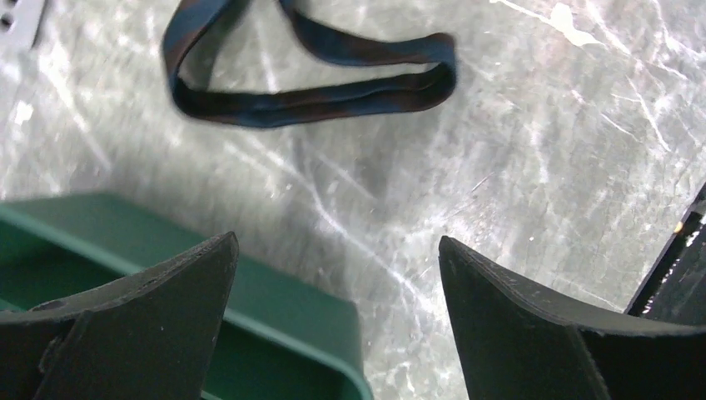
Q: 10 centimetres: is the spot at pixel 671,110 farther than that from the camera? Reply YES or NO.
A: YES
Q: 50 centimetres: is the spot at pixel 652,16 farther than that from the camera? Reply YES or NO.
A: NO
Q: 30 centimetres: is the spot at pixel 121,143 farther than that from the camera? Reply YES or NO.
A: NO
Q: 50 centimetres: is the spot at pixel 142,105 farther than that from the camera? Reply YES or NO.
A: NO
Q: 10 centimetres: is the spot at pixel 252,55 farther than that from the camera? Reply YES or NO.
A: YES
